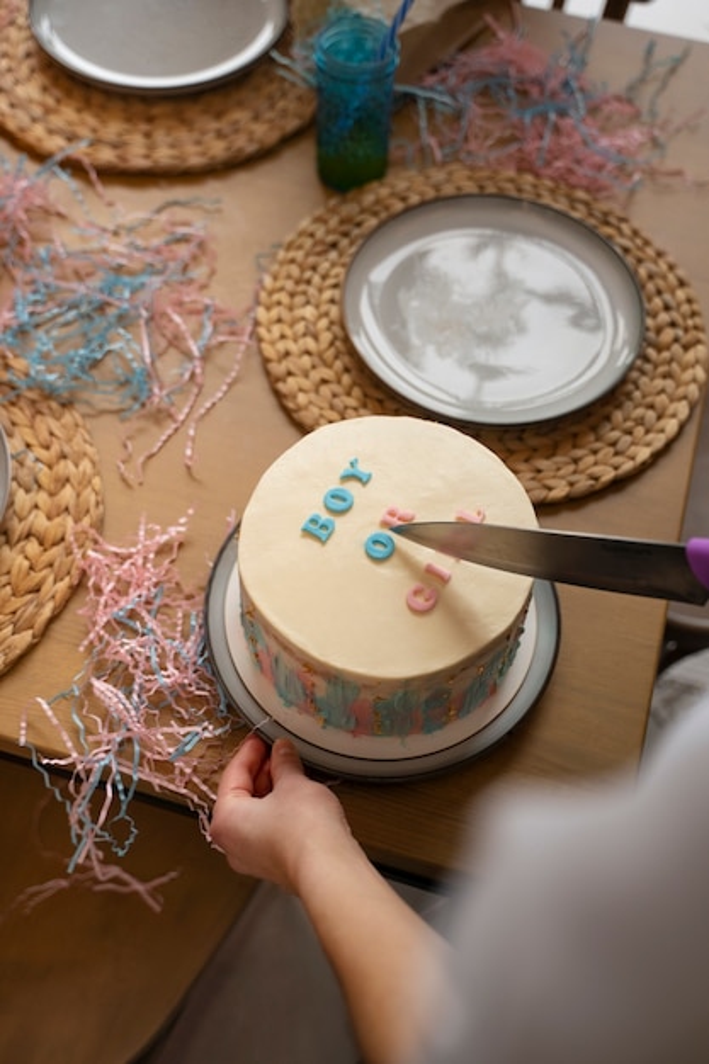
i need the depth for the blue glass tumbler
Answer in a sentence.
In camera coordinates, the blue glass tumbler has a depth of 4.6 ft.
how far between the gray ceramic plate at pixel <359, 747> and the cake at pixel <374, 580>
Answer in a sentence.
The gray ceramic plate at pixel <359, 747> and the cake at pixel <374, 580> are 0.4 ft apart.
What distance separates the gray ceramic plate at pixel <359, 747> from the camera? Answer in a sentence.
The depth of the gray ceramic plate at pixel <359, 747> is 3.8 ft.
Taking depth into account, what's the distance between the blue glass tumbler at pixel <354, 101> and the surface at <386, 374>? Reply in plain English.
Straight-line distance, the blue glass tumbler at pixel <354, 101> to the surface at <386, 374>: 0.8 ft.
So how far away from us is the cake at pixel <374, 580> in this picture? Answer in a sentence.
The cake at pixel <374, 580> sits 3.7 ft from the camera.
